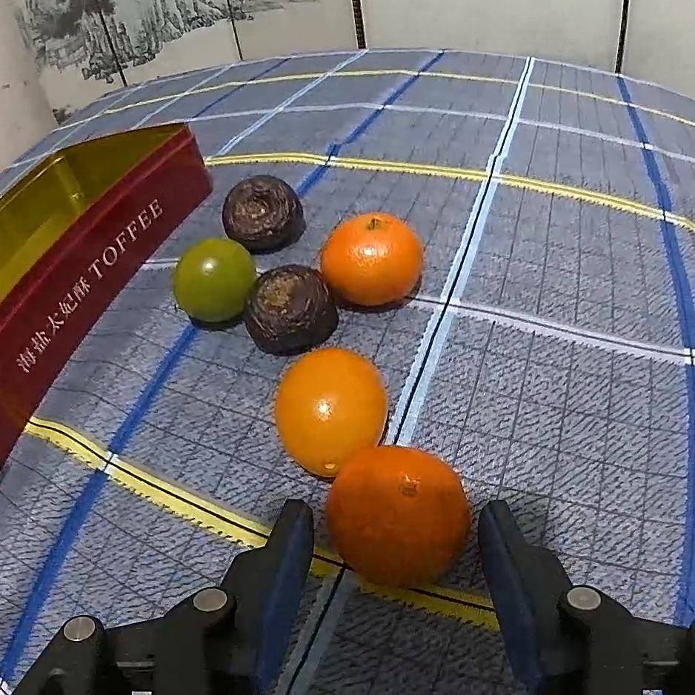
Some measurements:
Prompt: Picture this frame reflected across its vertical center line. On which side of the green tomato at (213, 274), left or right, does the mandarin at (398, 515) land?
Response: Left

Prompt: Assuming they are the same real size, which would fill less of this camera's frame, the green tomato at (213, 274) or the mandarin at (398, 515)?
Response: The green tomato

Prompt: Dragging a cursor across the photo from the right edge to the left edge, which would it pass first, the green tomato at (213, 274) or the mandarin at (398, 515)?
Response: The mandarin

